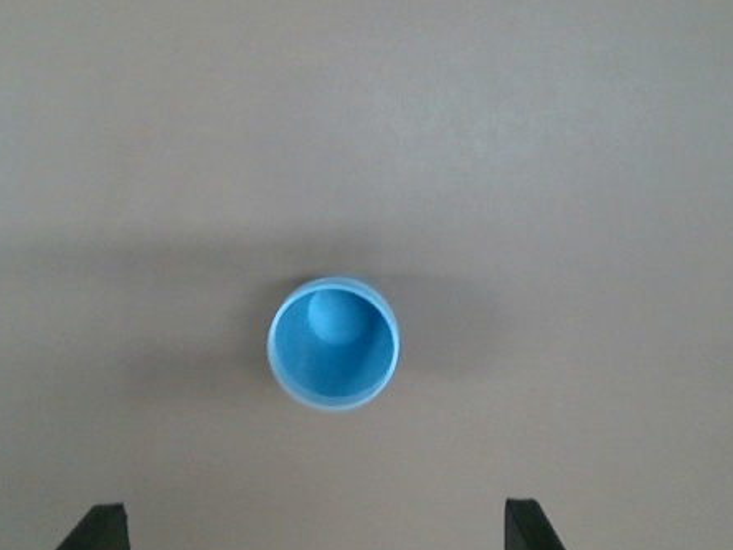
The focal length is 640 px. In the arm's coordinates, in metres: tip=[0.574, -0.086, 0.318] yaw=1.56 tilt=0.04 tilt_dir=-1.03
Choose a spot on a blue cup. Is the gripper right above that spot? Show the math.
Blue cup: at (334, 327)
Where the gripper would land: (353, 305)
Gap right in the picture ≈ -0.015 m
Gap up in the picture ≈ -0.017 m
Picture right, in the arm's axes = (cos(yaw), sin(yaw)) = (cos(1.56), sin(1.56)) = (0.011, 1.000)
Picture up, in the arm's axes = (-sin(yaw), cos(yaw)) = (-1.000, 0.011)
Move = gap right · picture right + gap up · picture up = -0.015 · (0.011, 1.000) + (-0.017) · (-1.000, 0.011) = (0.017, -0.015) m
New position = tip + move = (0.574, -0.086) + (0.017, -0.015) = (0.591, -0.101) m
Distance to move = √(0.017² + (-0.015)²) = 0.023 m
Lined up (within 0.02 m)? 0.023 ≥ 0.02, so no
